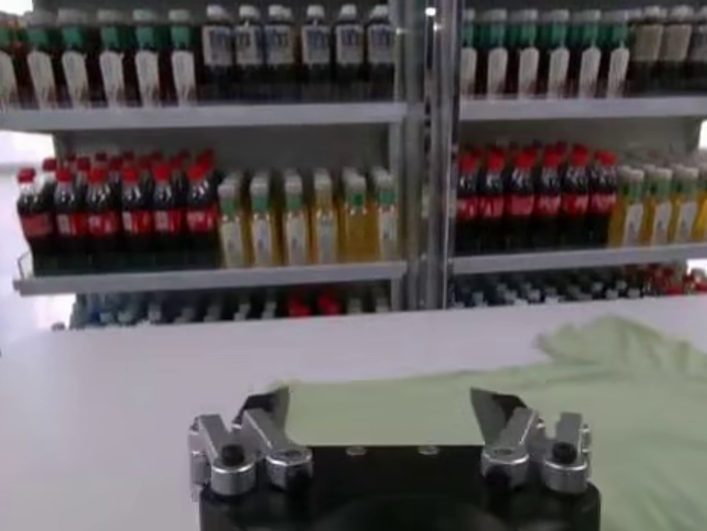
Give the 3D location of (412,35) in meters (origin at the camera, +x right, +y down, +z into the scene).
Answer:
(0.129, -0.498, 1.091)

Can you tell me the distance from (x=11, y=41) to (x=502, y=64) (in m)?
1.06

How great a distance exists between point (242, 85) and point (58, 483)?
0.91 metres

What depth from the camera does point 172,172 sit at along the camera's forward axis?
115.0cm

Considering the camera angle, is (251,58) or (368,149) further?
(368,149)

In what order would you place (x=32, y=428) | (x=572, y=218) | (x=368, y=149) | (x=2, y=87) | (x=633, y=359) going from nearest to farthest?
(x=32, y=428), (x=633, y=359), (x=2, y=87), (x=572, y=218), (x=368, y=149)

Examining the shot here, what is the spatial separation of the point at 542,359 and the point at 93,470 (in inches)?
19.34

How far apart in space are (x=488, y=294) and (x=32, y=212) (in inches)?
45.24

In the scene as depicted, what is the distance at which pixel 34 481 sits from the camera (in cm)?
40.9

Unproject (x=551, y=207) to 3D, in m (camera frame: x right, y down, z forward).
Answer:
(0.486, -0.141, 1.224)

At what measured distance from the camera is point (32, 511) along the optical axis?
0.38 m

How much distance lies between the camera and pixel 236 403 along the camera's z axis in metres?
0.52

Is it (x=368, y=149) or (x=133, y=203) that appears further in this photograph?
(x=368, y=149)

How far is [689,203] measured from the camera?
125.2 centimetres

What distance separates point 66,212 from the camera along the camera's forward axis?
1.10m

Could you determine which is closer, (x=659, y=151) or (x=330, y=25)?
(x=330, y=25)

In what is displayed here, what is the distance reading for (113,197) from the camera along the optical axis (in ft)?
3.67

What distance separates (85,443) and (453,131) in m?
0.86

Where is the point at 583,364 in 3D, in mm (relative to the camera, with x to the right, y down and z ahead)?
(272, 117, 585)

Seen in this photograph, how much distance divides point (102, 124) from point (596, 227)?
118.8 centimetres

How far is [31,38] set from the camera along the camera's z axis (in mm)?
1031

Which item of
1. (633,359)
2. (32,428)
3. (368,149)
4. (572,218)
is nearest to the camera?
(32,428)

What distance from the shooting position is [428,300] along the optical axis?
1129 millimetres
